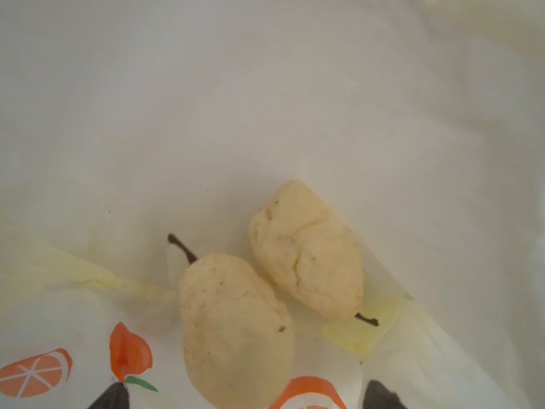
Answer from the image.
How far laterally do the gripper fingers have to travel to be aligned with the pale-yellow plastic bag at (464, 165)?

right by 6 in

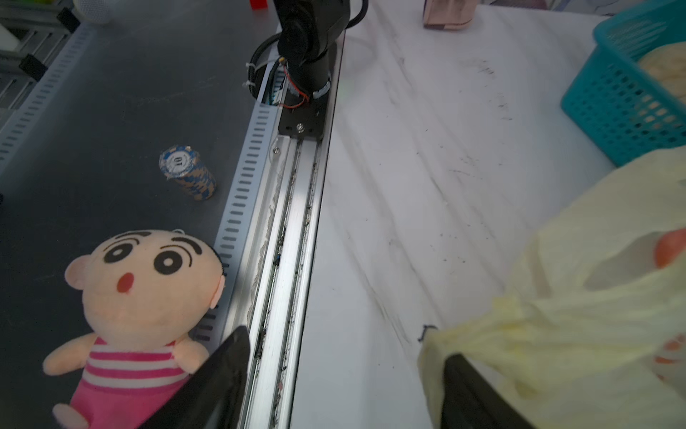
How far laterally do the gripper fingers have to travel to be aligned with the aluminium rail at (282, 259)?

left by 3 in

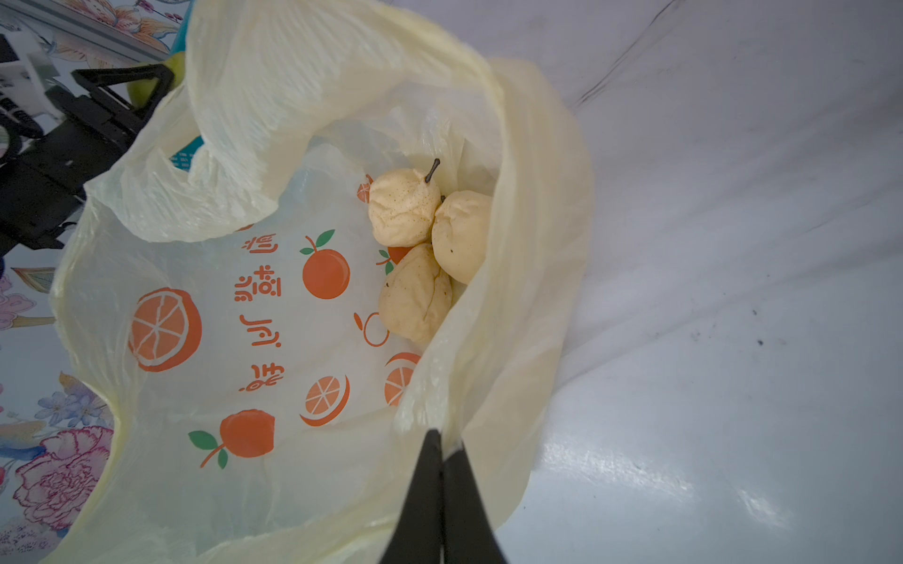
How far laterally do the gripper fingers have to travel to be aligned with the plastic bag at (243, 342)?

left by 6 in

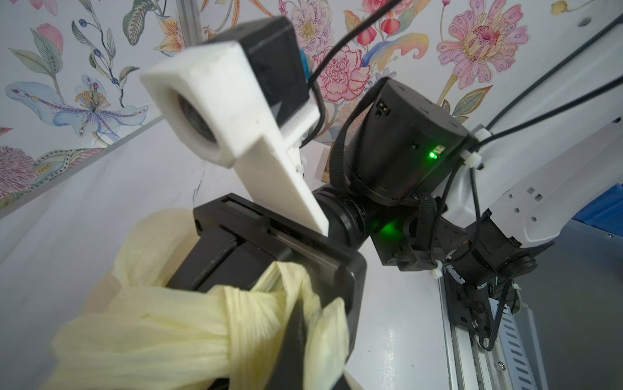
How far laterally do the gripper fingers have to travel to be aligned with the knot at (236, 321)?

left by 1 in

